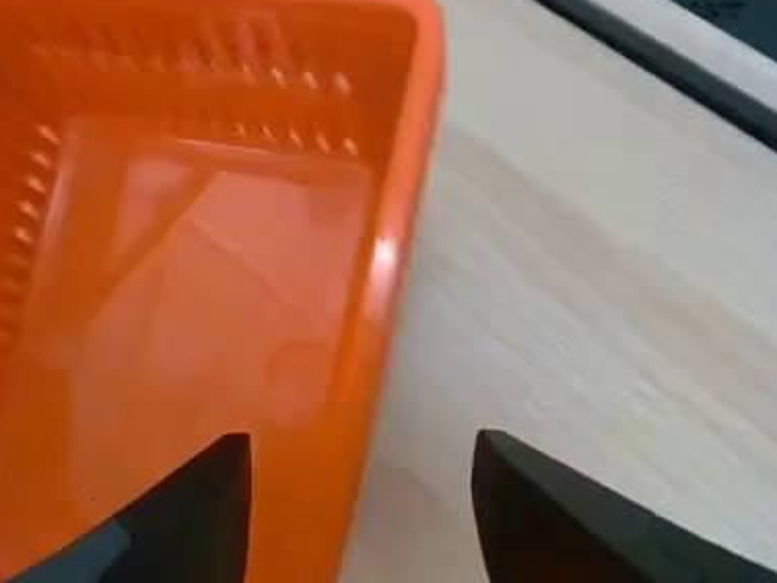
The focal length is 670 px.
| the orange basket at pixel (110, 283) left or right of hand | Left |
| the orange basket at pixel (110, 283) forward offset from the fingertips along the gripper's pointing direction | 0.076m |
